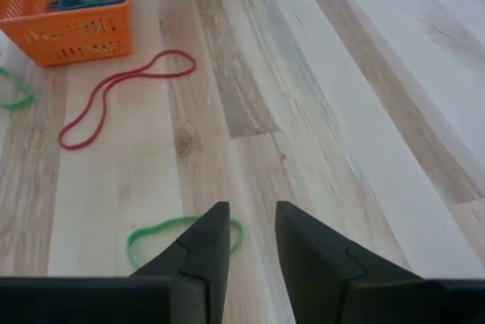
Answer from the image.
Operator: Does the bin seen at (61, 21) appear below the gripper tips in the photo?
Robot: no
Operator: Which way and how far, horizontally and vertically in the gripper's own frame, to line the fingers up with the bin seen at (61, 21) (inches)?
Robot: 5.6 in to the left / 2.8 in up
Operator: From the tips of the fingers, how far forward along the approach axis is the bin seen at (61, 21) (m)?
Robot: 0.178 m
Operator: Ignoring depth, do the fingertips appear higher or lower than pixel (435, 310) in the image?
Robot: higher
